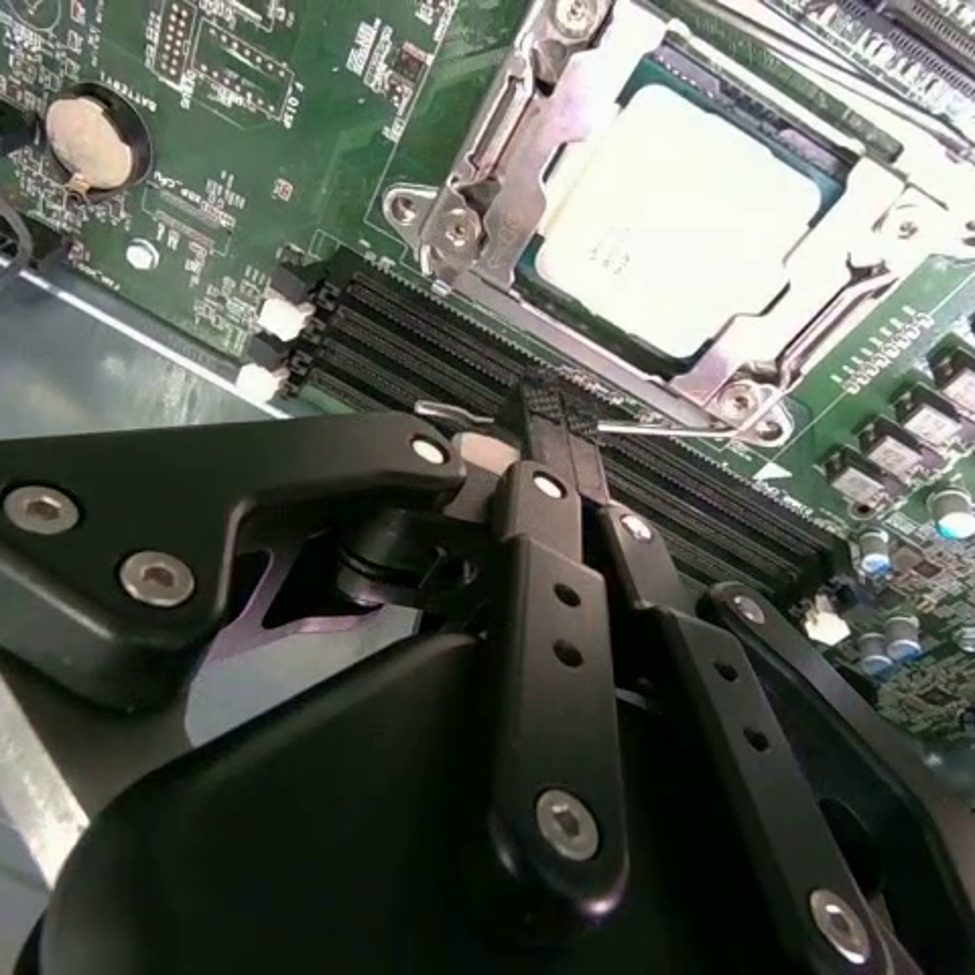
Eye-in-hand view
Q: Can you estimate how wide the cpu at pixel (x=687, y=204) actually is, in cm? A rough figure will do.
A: About 4 cm.
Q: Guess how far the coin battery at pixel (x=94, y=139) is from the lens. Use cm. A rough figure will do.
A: About 17 cm.
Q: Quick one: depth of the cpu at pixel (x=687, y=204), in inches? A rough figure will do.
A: About 6 in.
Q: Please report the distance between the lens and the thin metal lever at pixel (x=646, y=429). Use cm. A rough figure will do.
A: About 19 cm.
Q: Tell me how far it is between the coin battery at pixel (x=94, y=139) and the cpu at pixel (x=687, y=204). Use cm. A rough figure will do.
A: About 12 cm.
